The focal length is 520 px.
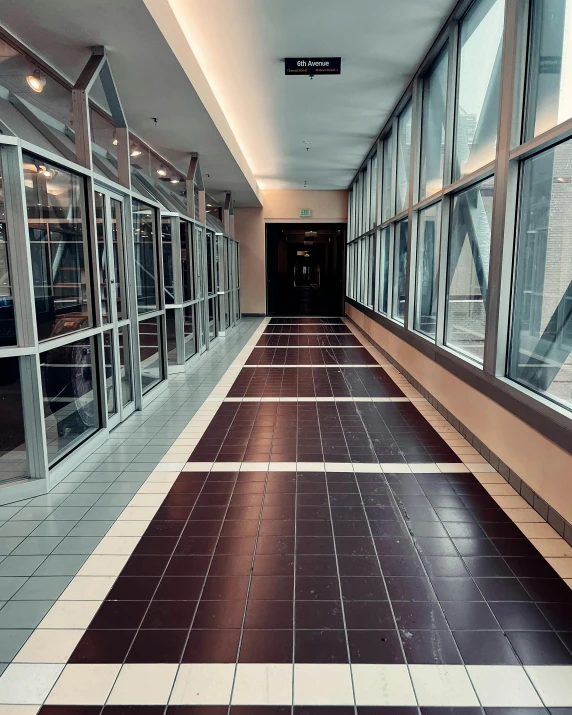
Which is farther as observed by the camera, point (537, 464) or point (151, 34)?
point (151, 34)

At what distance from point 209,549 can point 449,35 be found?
5.03 metres

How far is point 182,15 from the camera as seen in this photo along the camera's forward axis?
470 cm

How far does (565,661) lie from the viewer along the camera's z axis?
6.42 feet

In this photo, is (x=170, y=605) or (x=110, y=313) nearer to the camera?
(x=170, y=605)

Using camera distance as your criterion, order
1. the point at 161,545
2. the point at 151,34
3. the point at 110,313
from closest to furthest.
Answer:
the point at 161,545 → the point at 151,34 → the point at 110,313

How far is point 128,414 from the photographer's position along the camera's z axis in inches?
203

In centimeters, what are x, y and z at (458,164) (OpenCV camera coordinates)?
(162, -181, 484)

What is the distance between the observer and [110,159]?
5.17 meters

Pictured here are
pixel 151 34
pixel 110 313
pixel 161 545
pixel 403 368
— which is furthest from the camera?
pixel 403 368

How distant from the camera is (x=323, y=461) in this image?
13.0ft

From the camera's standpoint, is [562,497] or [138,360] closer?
[562,497]

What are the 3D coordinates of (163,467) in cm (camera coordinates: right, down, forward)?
(-92, 83, 387)

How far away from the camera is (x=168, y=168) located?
27.1 ft

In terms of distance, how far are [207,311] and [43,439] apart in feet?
19.7

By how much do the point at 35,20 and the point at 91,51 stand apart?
591 mm

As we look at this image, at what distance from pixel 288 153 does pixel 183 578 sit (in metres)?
9.53

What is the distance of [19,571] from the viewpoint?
2.55 m

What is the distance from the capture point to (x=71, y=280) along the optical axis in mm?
4125

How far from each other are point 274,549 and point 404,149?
658 cm

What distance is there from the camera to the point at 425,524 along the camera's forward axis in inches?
118

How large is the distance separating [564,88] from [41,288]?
3.52 m

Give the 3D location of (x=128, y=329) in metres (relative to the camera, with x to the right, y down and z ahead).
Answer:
(-1.58, -0.28, 5.18)
